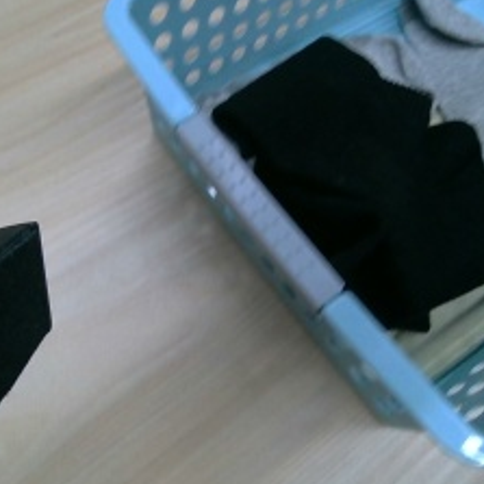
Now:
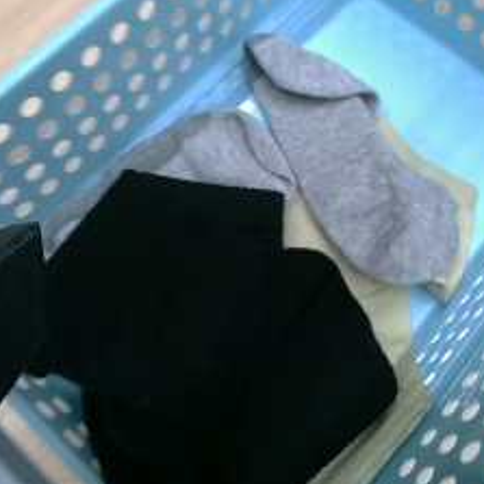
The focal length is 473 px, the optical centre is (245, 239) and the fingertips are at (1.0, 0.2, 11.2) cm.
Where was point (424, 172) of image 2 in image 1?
out of view
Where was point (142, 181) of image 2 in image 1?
[334, 45]
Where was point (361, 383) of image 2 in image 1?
out of view
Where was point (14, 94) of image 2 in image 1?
out of view
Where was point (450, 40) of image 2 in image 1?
out of view
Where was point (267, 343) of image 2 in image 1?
[422, 187]
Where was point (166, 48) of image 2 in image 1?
out of view
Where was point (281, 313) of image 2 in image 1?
[435, 168]
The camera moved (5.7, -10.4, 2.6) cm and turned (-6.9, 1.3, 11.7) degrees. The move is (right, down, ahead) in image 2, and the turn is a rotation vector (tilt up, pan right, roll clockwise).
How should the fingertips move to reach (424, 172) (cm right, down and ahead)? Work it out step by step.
In image 1: out of view, so can't triangulate
Depth ≈ 24.0 cm
Right of the camera = (x - centre x) · depth / focal length = (424 - 245) · 24.0 / 473 = 9.1 cm
Down from the camera = (y - centre y) · depth / focal length = (172 - 239) · 24.0 / 473 = -3.4 cm
Offset = (right, down, depth) - fingertips = (9.1, -3.4, 24.0) - (1.0, 0.2, 11.2) = (8.1, -3.6, 12.8) cm
If I closed now, would that point be between the fingertips? no
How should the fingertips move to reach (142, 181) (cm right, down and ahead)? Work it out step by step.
In image 1: (334, 45)
Lens distortion: small
Corrected for the turn = (334, 45) rotated by (6.9, -1.3, -11.7) degrees = (279, -38)
Parallax in y = -38 - 181 = -219 px
Pixels from centre = -38 - 239 = -277 px
Depth = (focal length · move down - pixels from centre · move ahead) / parallax = (473 · (-10.4) - (-277) · 2.6) / (-219) = (-4919.2 - (-720.2)) / (-219) = -4199 / (-219) = 19.2 cm
Right of the camera = (x - centre x) · depth / focal length = (142 - 245) · 19.2 / 473 = -4.2 cm
Down from the camera = (y - centre y) · depth / focal length = (181 - 239) · 19.2 / 473 = -2.4 cm
Offset = (right, down, depth) - fingertips = (-4.2, -2.4, 19.2) - (1.0, 0.2, 11.2) = (-5.2, -2.6, 8.0) cm
If I closed now, would that point be between the fingertips? no
